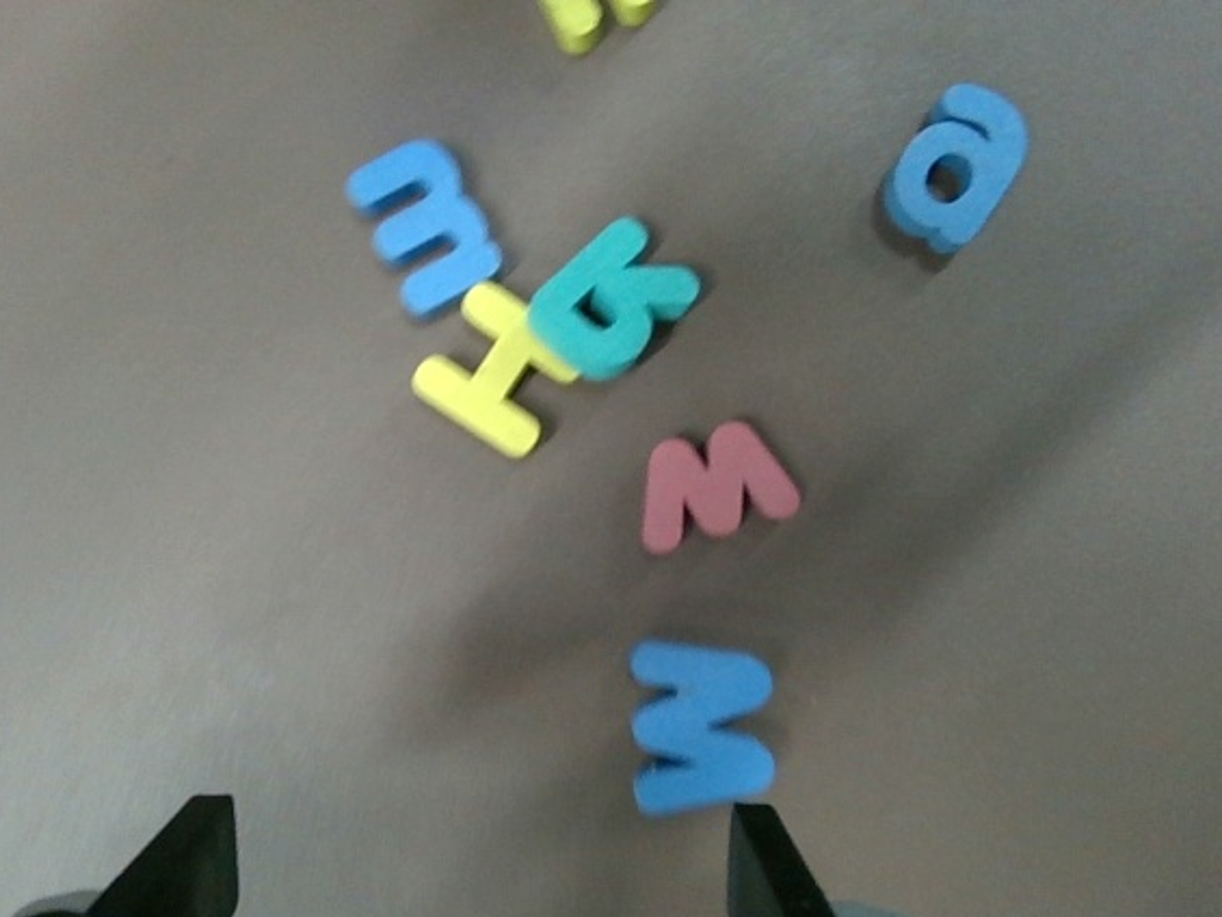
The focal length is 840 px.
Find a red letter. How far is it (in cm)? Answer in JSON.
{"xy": [719, 487], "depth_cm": 18.8}
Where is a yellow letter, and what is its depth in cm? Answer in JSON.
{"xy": [489, 368], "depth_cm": 18.9}
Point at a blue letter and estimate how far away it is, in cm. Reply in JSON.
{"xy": [701, 729], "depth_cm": 19.0}
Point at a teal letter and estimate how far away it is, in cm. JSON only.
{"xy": [600, 299], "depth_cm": 18.6}
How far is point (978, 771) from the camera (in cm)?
19.3
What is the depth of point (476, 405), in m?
0.190
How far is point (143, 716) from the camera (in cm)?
20.1
